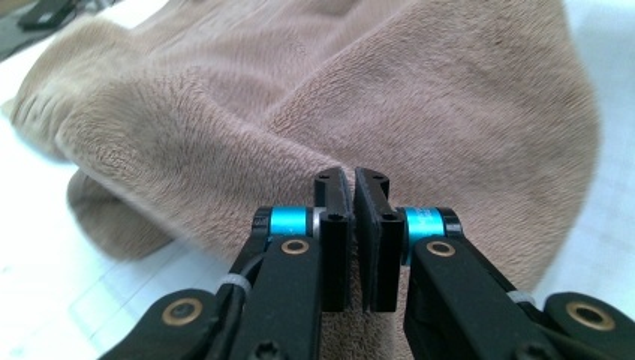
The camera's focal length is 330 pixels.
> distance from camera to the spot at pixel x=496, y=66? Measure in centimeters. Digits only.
17.5
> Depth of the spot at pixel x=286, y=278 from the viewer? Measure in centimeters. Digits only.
6.2
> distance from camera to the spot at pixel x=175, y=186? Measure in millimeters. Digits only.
133
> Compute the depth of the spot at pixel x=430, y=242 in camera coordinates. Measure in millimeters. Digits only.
73
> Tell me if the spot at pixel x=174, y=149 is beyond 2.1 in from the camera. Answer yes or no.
Yes
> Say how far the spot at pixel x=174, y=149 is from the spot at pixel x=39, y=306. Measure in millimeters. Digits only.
126
